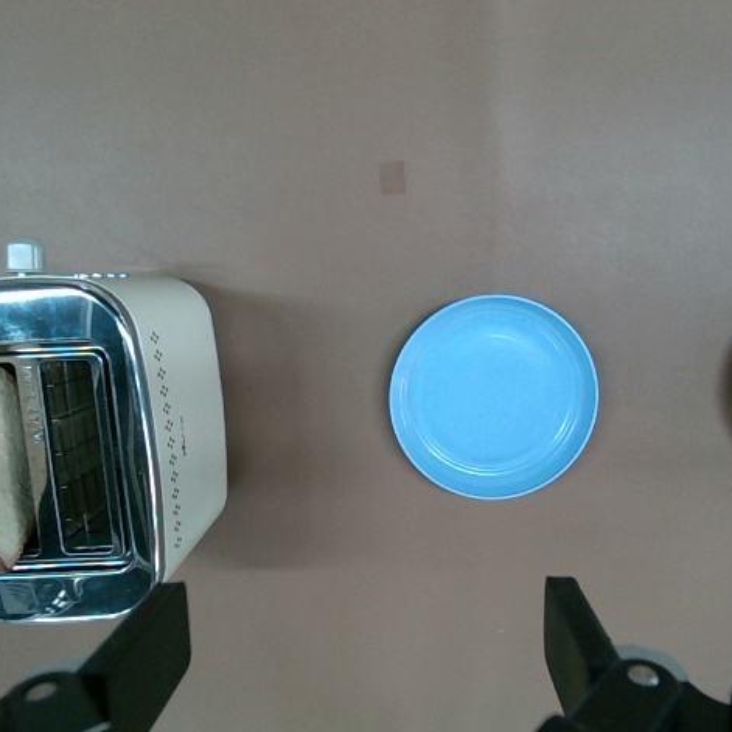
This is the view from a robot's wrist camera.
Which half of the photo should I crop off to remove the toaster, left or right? Left
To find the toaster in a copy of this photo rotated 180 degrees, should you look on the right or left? Right
